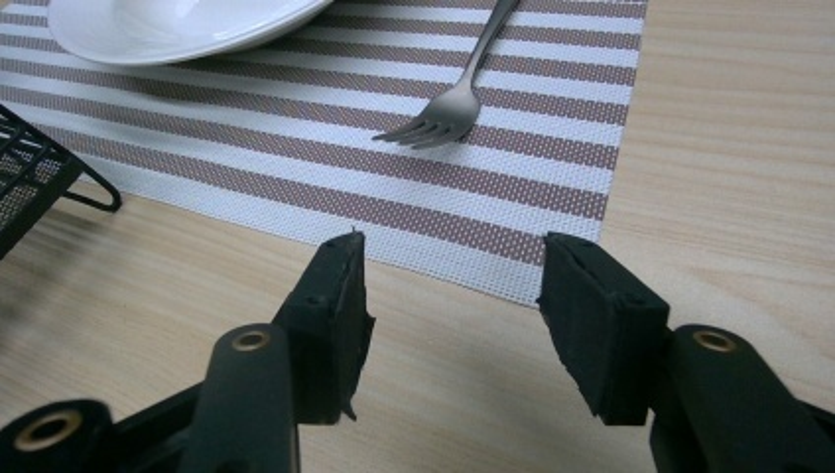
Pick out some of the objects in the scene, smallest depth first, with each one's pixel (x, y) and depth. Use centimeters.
- silver fork: [449, 115]; 18.1 cm
- striped placemat: [274, 138]; 19.8 cm

